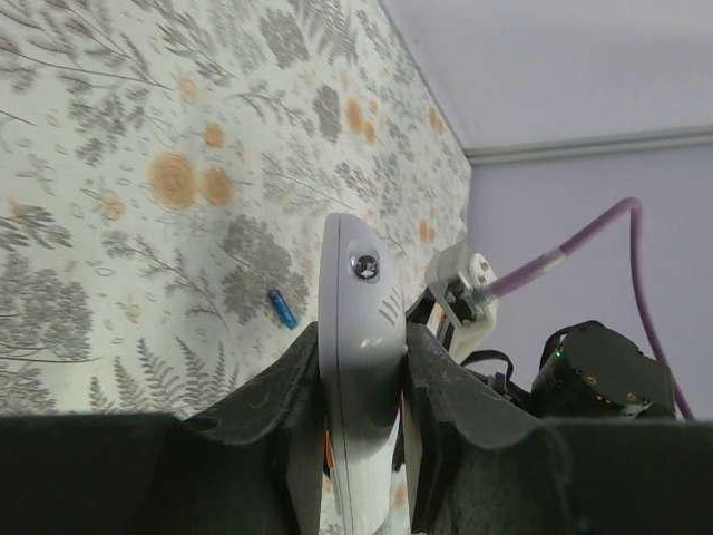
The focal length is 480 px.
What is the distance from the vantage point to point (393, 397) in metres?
0.118

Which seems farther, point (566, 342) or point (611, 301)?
point (611, 301)

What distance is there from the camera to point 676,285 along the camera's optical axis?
2.683 ft

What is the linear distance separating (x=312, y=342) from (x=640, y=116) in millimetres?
940

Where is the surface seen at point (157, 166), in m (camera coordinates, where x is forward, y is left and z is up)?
(0.328, 0.133, 0.068)

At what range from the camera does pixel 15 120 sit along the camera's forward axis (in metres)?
0.251

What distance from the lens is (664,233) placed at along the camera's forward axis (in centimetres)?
84.9

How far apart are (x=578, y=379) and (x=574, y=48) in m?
0.634

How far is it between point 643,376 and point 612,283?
693mm

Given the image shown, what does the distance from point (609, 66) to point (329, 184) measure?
0.525 metres

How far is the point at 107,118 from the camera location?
0.295 metres

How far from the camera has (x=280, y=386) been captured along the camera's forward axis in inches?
3.68

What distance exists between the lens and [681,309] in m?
0.804

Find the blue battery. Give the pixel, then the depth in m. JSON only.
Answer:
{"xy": [282, 309], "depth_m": 0.435}

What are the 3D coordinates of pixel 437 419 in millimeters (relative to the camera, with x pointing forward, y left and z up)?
(76, -13, -24)

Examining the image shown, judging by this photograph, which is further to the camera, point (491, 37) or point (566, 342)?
point (491, 37)

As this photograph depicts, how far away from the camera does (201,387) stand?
36.0 centimetres

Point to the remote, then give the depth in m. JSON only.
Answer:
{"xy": [353, 301], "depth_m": 0.108}
